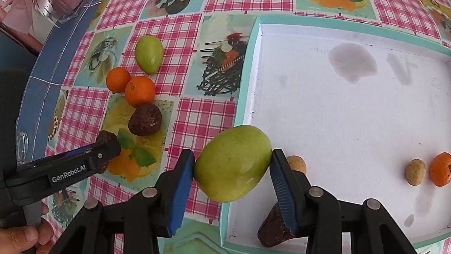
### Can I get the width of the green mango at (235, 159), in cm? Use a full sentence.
A gripper closing on the green mango at (235, 159) needs an opening of about 5.0 centimetres.

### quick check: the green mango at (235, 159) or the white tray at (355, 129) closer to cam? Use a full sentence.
Comparing the green mango at (235, 159) and the white tray at (355, 129), the smaller distance from the camera belongs to the green mango.

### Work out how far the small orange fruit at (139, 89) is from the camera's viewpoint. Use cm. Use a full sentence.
From the viewpoint of this photo, the small orange fruit at (139, 89) is 21.1 centimetres away.

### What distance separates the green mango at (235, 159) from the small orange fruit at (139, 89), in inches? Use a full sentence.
The estimated distance from the small orange fruit at (139, 89) to the green mango at (235, 159) is 6.1 inches.

